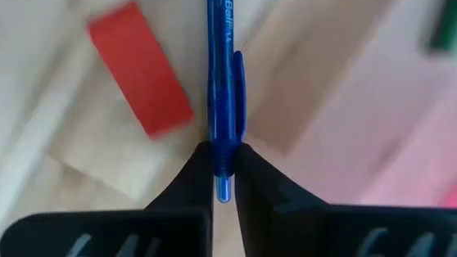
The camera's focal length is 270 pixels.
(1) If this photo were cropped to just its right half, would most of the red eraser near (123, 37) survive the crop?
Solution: No
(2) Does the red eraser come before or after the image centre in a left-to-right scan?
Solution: Before
